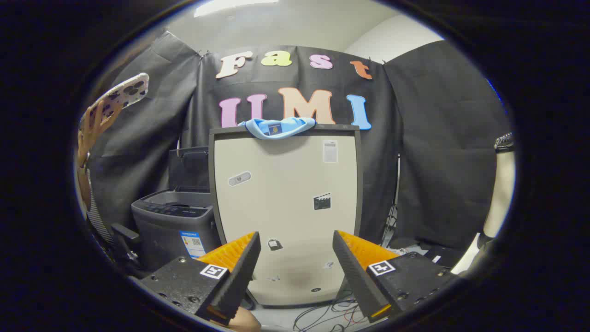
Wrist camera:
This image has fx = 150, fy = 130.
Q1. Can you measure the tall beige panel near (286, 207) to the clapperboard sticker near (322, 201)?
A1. about 0.084 m

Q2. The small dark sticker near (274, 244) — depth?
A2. about 0.311 m

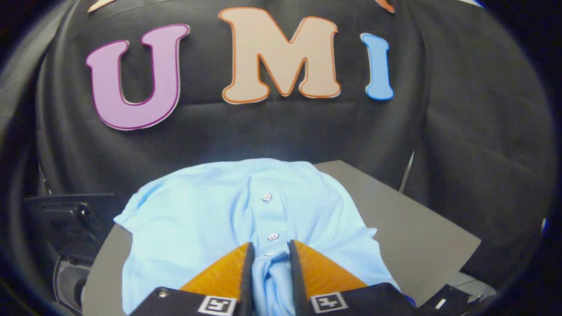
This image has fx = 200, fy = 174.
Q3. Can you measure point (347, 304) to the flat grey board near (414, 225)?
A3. about 0.175 m

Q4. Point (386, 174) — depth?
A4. about 0.723 m

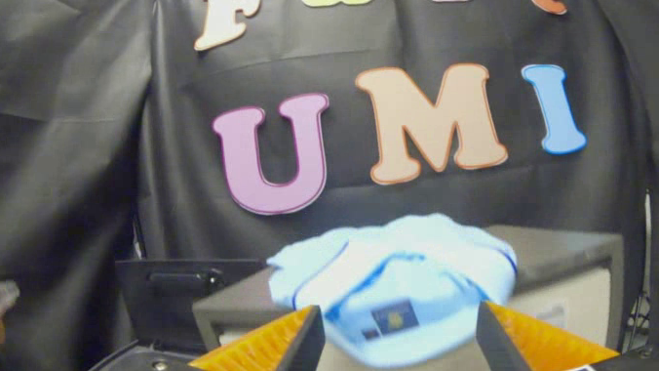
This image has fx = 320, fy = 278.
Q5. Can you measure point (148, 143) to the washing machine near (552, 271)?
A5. about 0.909 m

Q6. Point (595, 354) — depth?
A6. about 0.065 m

